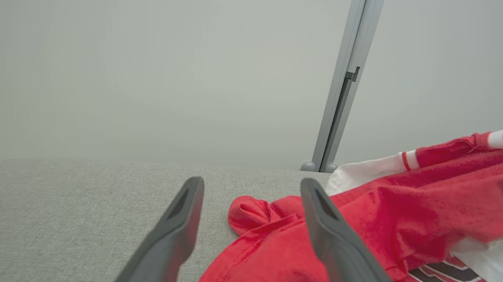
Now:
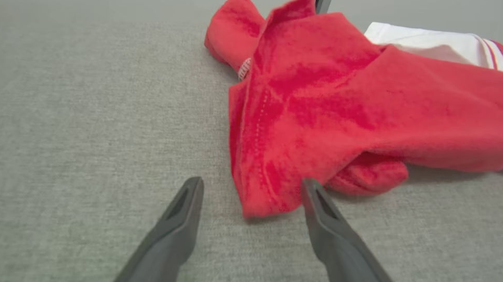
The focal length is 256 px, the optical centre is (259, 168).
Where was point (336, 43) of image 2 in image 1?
hidden
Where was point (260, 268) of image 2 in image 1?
out of view
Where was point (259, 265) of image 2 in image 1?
out of view
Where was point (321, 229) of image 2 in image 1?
on the gripper
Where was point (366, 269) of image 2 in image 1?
on the gripper
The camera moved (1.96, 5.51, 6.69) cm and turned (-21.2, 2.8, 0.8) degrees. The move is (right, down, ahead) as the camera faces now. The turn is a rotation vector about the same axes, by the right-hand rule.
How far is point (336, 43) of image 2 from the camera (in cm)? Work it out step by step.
Same point in image 1: hidden, so can't triangulate
Estimated depth ≈ 14.8 cm
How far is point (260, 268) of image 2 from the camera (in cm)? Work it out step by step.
Same point in image 1: out of view, so can't triangulate
Estimated depth ≈ 10.3 cm
